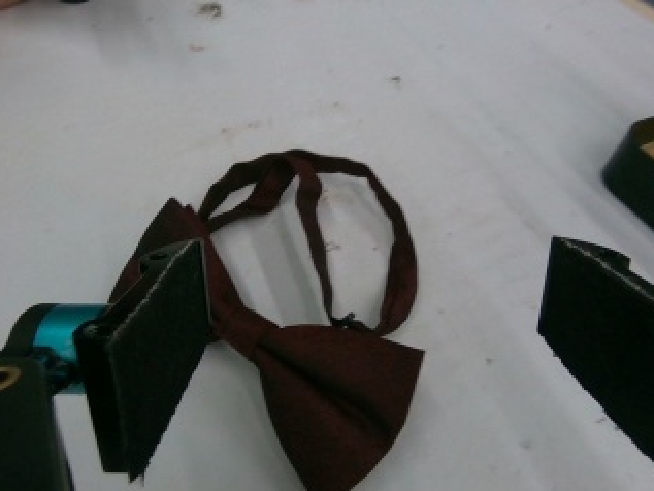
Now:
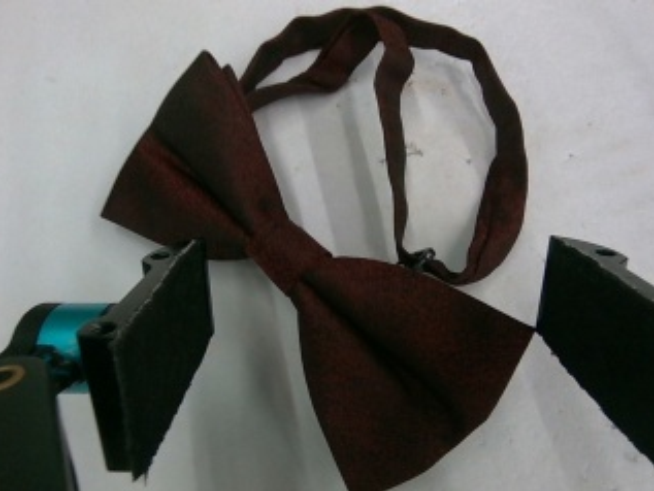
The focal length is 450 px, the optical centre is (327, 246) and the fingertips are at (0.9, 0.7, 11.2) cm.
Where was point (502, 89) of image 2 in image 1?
[388, 195]
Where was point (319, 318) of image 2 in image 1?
[274, 371]
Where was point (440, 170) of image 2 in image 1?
[354, 257]
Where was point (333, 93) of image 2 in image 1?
[268, 213]
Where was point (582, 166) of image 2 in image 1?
[458, 239]
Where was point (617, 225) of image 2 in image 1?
[488, 278]
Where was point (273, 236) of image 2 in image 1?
[234, 318]
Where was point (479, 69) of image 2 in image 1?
[372, 182]
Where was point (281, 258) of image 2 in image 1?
[242, 332]
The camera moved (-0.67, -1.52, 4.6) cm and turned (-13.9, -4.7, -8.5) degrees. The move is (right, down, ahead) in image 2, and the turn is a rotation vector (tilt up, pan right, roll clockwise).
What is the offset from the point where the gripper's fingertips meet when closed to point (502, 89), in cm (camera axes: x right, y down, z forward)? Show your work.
In image 1: (388, 195)
Lens distortion: small
Corrected for the turn = (388, 195) rotated by (13.9, 4.7, 8.5) degrees = (447, 91)
Disparity in x = 447 - 502 = -55 px
Pixels from centre = 447 - 327 = 120 px
Depth = (focal length * move right - pixels from centre * move ahead) / disparity = (450 * (-0.67) - 120 * 4.6) / (-55) = (-301.5 - 552) / (-55) = -853.5 / (-55) = 15.5 cm
Right of the camera = (x - centre x) * depth / focal length = (502 - 327) * 15.5 / 450 = 6.0 cm
Down from the camera = (y - centre y) * depth / focal length = (89 - 246) * 15.5 / 450 = -5.4 cm
From the fingertips = (right, down, depth) - fingertips = (6.0, -5.4, 15.5) - (0.9, 0.7, 11.2) = (5.1, -6.1, 4.3) cm
Would the fingertips close on that exact spot? no
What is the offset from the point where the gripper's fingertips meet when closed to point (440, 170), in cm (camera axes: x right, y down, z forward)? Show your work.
In image 1: (354, 257)
Lens distortion: small
Corrected for the turn = (354, 257) rotated by (13.9, 4.7, 8.5) degrees = (399, 153)
Disparity in x = 399 - 440 = -41 px
Pixels from centre = 399 - 327 = 72 px
Depth = (focal length * move right - pixels from centre * move ahead) / disparity = (450 * (-0.67) - 72 * 4.6) / (-41) = (-301.5 - 331.2) / (-41) = -632.7 / (-41) = 15.4 cm
Right of the camera = (x - centre x) * depth / focal length = (440 - 327) * 15.4 / 450 = 3.9 cm
Down from the camera = (y - centre y) * depth / focal length = (170 - 246) * 15.4 / 450 = -2.6 cm
From the fingertips = (right, down, depth) - fingertips = (3.9, -2.6, 15.4) - (0.9, 0.7, 11.2) = (3.0, -3.3, 4.2) cm
Would the fingertips close on that exact spot? no
